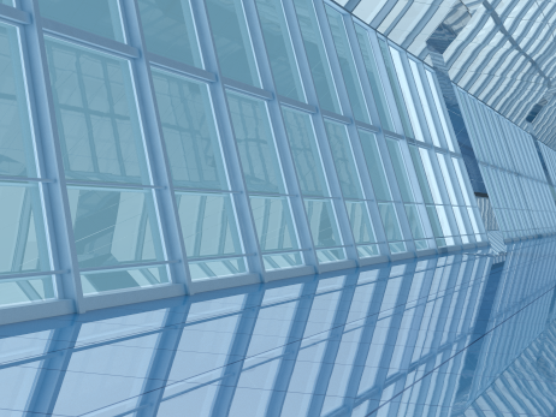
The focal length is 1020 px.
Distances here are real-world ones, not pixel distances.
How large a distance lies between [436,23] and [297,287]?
29.0 feet

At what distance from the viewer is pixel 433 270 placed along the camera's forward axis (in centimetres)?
1533

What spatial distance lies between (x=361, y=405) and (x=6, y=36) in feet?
125

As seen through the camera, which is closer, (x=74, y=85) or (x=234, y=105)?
(x=234, y=105)

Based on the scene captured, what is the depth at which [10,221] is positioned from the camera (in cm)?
3901

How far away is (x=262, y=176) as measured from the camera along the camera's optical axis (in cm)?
3128

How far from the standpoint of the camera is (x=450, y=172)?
71.6 feet

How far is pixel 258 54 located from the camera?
46.5 ft

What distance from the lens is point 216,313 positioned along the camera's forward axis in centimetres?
855

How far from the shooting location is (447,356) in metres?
6.52

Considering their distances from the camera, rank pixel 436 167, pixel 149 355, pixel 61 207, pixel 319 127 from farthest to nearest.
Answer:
pixel 436 167 → pixel 319 127 → pixel 61 207 → pixel 149 355

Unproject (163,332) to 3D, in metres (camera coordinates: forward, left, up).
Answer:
(7.22, 0.74, -0.75)

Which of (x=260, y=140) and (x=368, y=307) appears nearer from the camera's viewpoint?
(x=368, y=307)

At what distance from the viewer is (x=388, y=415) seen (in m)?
4.68

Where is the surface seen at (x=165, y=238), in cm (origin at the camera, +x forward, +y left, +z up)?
(1012, 105, -25)

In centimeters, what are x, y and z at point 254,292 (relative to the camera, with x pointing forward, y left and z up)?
(1060, 22, -75)

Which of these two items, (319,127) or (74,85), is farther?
(74,85)

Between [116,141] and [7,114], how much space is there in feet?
21.4

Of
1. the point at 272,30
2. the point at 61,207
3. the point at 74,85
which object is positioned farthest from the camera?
the point at 74,85

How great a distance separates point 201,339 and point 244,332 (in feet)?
1.70

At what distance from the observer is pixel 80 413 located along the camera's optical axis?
14.7 ft

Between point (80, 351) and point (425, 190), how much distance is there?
106 ft

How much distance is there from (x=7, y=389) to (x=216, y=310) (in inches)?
151
